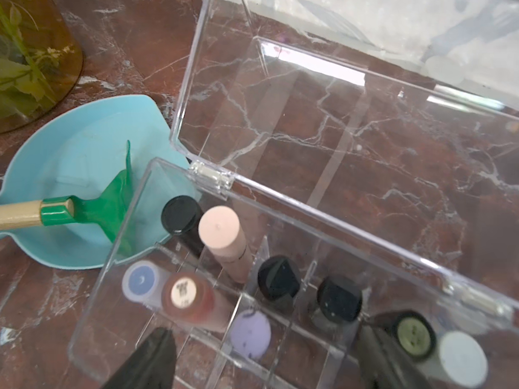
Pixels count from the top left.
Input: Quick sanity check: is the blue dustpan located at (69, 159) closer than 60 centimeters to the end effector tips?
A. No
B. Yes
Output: B
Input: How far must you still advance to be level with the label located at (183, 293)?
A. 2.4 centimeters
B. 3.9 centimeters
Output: A
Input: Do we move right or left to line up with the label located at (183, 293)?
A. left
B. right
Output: A
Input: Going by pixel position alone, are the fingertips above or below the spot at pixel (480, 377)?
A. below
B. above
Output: B
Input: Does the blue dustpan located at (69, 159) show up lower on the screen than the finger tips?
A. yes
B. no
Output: B
